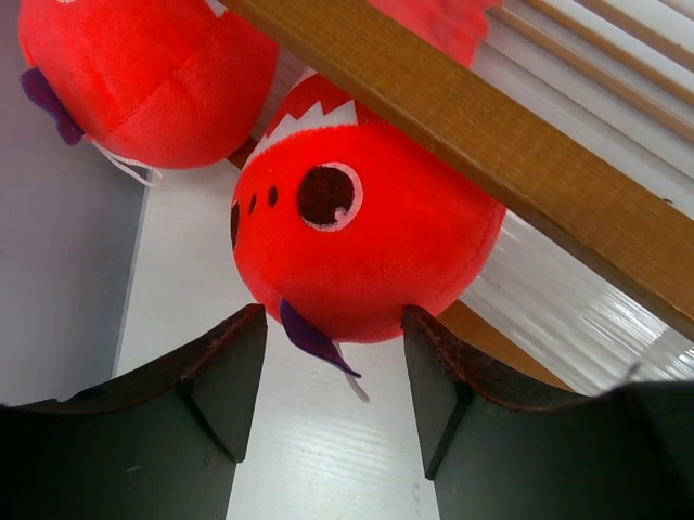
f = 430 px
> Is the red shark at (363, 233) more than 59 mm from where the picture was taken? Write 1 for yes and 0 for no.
1
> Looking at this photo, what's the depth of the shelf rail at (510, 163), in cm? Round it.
~10 cm
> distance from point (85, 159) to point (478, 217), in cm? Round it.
~25 cm
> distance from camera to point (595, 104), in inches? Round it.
~9 in
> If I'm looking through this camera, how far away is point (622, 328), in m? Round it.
~0.23 m
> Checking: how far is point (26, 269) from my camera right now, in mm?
~243 mm
